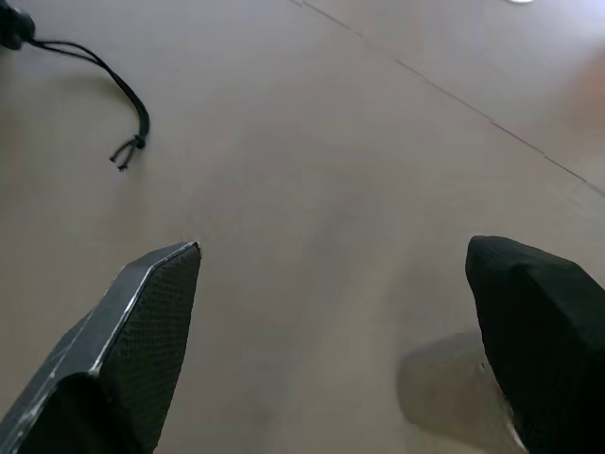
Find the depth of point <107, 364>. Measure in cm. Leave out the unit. 5.6
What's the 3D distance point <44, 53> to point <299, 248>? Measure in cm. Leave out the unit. 18.1
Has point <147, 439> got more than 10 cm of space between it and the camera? nope
